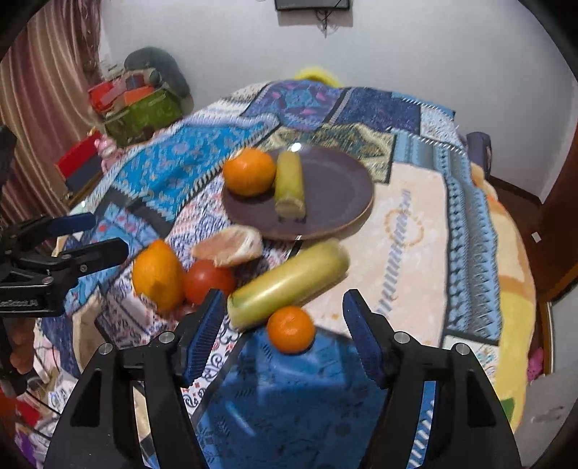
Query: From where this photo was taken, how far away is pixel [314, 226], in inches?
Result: The range from the camera to pixel [314, 226] is 9.4 in.
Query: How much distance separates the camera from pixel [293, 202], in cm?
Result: The distance between the lens and pixel [293, 202] is 22.8 cm.
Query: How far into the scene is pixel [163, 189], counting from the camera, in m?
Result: The depth of pixel [163, 189] is 0.312 m.
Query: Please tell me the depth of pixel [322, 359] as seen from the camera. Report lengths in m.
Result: Measured from the camera, pixel [322, 359] is 0.159 m away.
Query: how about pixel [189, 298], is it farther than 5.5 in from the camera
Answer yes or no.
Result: Yes
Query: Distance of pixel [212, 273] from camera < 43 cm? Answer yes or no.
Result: Yes
